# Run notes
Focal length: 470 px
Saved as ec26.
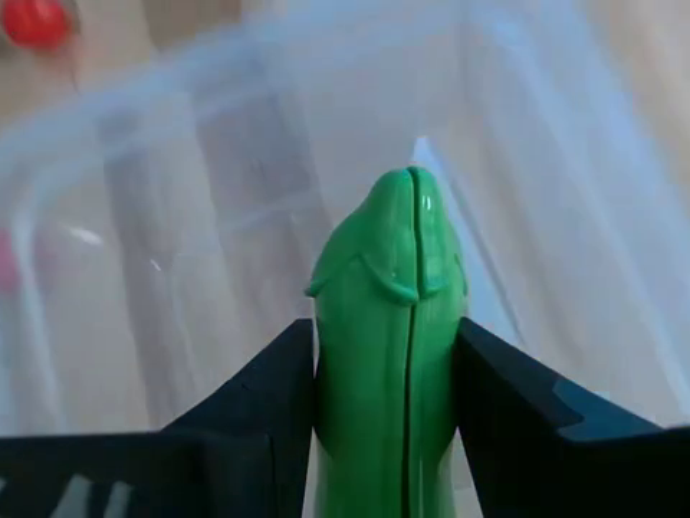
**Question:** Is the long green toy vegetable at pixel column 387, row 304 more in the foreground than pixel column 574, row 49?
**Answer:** Yes

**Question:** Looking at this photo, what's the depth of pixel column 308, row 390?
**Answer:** 0.086 meters

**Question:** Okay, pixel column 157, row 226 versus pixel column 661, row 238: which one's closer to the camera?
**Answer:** Pixel column 661, row 238

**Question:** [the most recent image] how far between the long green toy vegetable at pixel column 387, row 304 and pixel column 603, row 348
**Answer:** 0.108 meters

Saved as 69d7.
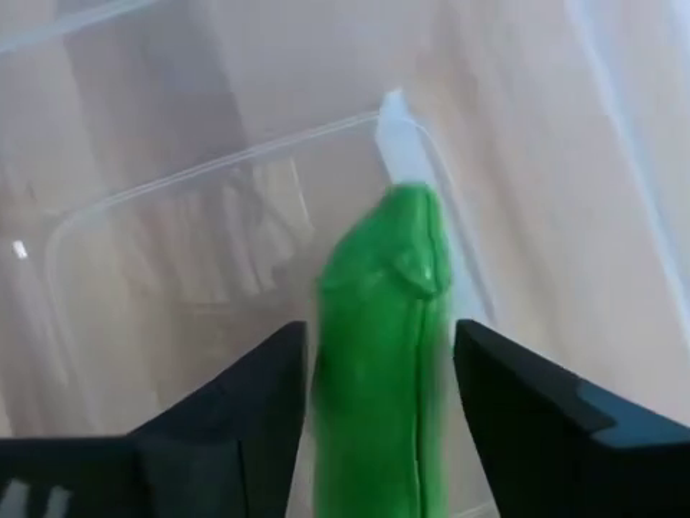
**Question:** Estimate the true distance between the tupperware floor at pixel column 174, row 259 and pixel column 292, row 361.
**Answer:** 0.063 meters

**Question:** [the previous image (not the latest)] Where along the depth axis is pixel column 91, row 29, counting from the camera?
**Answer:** 0.202 meters

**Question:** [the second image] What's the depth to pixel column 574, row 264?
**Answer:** 0.136 meters

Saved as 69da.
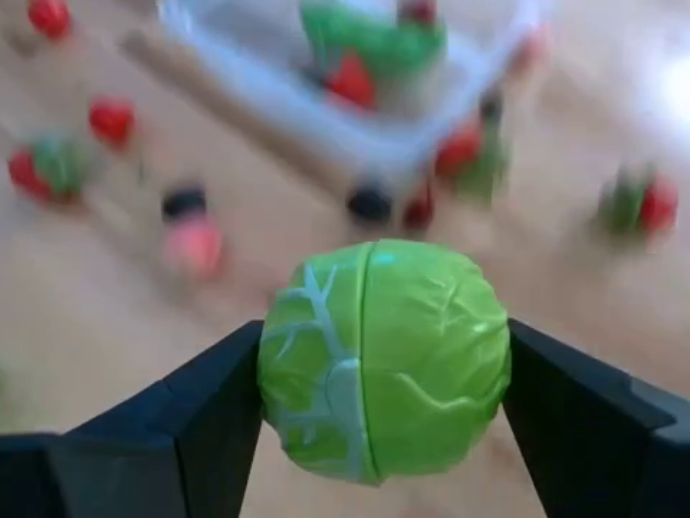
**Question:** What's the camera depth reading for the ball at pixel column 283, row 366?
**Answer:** 0.086 meters

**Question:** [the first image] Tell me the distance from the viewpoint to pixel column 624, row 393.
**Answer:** 0.154 meters

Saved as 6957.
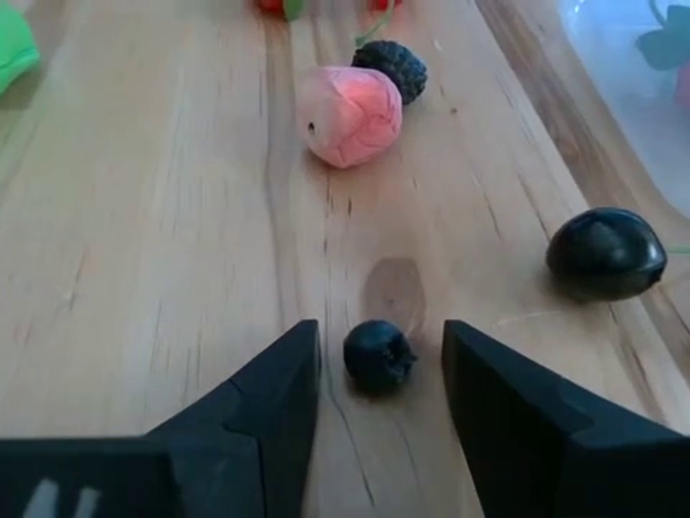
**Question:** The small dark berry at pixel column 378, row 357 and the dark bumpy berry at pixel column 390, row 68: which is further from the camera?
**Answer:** The dark bumpy berry

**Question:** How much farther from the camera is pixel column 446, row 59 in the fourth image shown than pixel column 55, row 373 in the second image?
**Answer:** 0.059 meters

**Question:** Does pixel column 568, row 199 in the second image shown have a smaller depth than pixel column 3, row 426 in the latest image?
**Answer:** No

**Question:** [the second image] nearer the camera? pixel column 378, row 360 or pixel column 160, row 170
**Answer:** Pixel column 378, row 360

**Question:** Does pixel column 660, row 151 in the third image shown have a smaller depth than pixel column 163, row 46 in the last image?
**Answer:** No

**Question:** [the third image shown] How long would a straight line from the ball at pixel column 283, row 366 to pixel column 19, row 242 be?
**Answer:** 0.253 meters

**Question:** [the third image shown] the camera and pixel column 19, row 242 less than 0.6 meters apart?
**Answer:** Yes

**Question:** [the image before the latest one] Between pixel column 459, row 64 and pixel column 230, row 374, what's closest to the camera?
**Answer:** Pixel column 230, row 374

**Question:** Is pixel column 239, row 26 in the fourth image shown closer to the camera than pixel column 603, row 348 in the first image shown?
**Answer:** No

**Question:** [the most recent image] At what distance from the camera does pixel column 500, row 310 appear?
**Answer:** 0.120 meters

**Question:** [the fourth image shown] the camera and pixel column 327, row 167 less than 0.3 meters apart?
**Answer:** Yes

